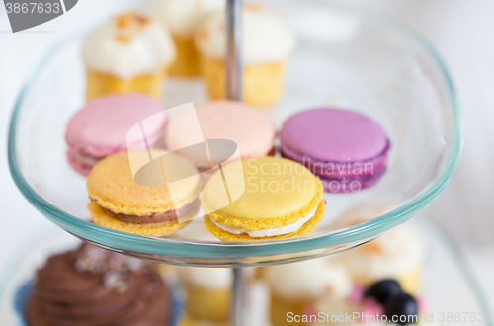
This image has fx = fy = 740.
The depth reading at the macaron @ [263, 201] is 25.5cm.
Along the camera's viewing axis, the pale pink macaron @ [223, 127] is 29.2cm out.
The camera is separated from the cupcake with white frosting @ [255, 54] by 36.0cm.
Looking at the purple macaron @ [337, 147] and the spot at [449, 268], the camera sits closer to the purple macaron @ [337, 147].
